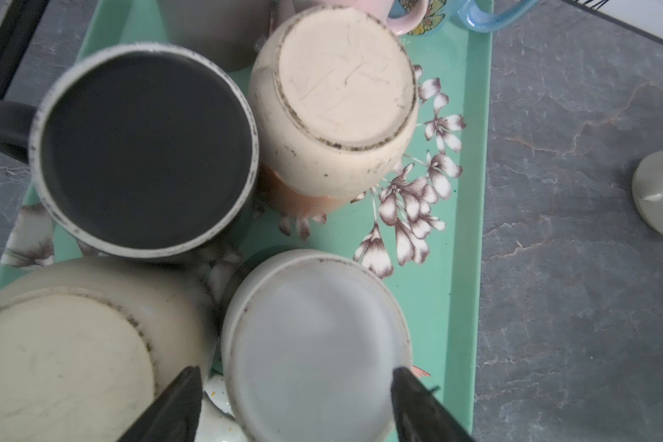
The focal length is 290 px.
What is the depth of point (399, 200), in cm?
22.8
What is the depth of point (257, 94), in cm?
12.8
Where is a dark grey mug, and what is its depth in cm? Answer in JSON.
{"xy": [147, 146], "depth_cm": 10.6}
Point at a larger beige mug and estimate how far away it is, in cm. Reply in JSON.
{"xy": [37, 377], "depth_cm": 8.9}
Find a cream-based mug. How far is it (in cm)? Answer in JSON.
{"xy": [337, 85], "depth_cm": 12.8}
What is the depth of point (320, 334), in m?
0.100
